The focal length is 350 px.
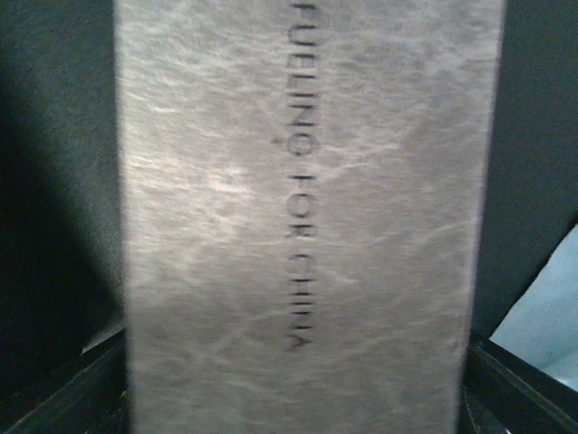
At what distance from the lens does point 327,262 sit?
6.2cm

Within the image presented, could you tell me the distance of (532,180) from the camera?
0.101 metres

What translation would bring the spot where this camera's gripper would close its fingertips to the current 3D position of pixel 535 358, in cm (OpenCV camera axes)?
(7.6, 1.1, 1.5)

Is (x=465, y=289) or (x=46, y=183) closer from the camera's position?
(x=465, y=289)

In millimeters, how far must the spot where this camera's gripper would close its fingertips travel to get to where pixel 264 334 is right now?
36

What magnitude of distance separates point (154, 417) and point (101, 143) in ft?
0.216

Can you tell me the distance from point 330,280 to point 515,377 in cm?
3.6

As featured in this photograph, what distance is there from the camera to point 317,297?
0.062 meters

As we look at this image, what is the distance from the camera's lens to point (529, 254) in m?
0.105

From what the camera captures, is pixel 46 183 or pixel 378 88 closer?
pixel 378 88

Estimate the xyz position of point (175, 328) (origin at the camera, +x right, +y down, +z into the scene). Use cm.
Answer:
(-1.9, 1.9, 6.1)

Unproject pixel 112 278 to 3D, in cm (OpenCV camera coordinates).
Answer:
(-4.7, 1.6, 9.6)

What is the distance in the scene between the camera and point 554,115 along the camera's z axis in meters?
0.099

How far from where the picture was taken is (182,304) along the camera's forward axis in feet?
0.198

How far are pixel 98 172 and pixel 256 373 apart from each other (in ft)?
0.215

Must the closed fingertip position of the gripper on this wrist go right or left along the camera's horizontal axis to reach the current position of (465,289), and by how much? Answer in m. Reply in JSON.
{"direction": "right", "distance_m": 0.031}

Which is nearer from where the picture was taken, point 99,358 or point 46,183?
point 99,358

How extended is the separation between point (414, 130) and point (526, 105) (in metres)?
0.061

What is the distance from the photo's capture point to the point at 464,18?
5.8 cm

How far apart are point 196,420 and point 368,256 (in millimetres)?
43

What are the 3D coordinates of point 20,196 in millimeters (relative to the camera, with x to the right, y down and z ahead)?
(-69, -6, 91)

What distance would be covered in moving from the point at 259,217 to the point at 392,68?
0.108 feet

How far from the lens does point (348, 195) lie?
61mm

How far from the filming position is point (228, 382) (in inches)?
2.48
